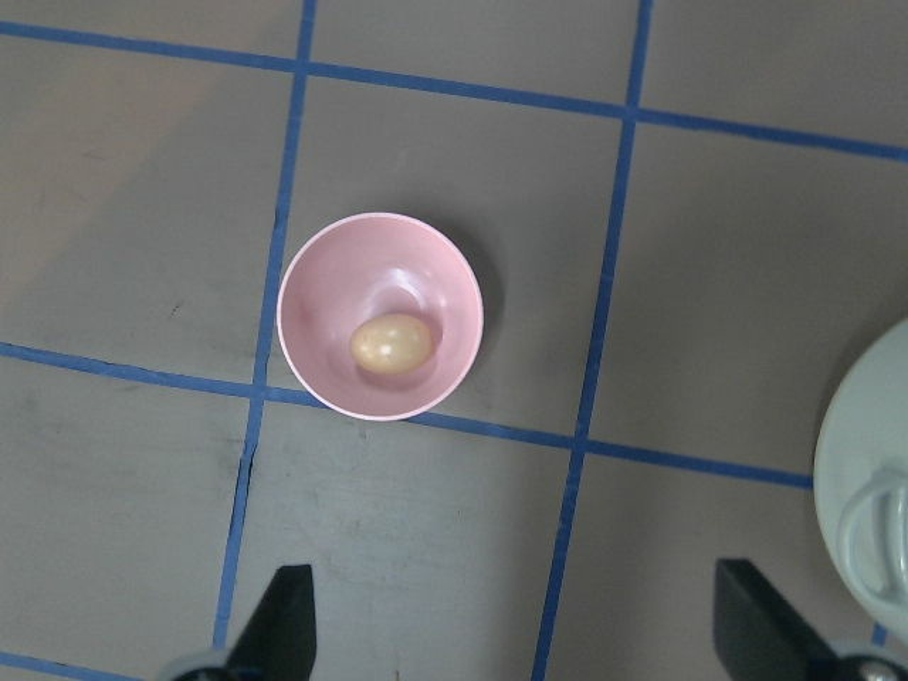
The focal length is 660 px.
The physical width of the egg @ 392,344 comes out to 0.057m.
